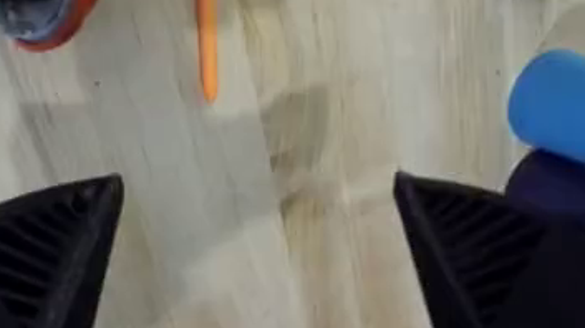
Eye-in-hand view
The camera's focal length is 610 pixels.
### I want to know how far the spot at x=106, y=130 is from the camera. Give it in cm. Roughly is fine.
About 36cm.

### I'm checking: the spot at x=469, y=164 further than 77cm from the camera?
Nope.

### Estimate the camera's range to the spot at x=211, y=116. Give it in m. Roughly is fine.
About 0.38m.

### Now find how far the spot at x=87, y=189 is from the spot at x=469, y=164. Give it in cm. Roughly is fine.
About 35cm.

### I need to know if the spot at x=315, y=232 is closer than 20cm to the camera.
Nope.

